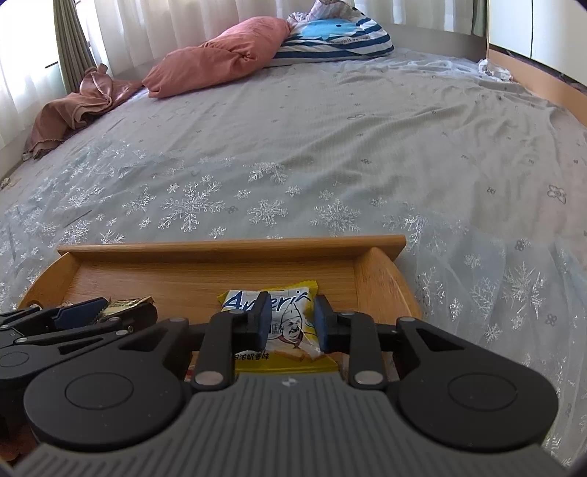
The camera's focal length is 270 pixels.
1. Depth check: is the surface at (188,307) in front of the surface at (212,337) from the camera's point of view?
No.
2. Depth check: is the surface at (476,273) in front of the surface at (224,25) from the camera's point of view?
Yes.
3. Depth check: is the surface at (418,105) in front of the surface at (247,170) from the camera's point of view?
No.
4. Is the surface at (133,71) nearer than 2 m to the camera or not?
Yes.
5. distance from the surface at (212,337) to the surface at (418,105)? [m]
About 0.571 m.
6. what is distance between the surface at (476,273) and the surface at (188,307)
[m]
About 0.236 m.
